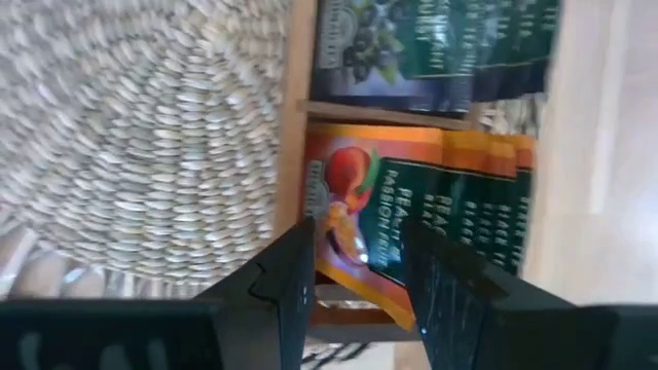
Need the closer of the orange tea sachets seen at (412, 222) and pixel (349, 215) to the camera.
Going with the orange tea sachets seen at (412, 222).
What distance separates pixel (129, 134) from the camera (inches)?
6.1 inches from the camera.
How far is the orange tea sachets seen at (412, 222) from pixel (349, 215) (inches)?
My estimate is 1.1 inches.
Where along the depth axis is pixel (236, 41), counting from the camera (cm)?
I'd say 15.8 centimeters.
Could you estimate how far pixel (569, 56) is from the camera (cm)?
Somewhere near 19.2 centimeters.
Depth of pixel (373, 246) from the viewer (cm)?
Pixel (373, 246) sits about 11.9 centimeters away.
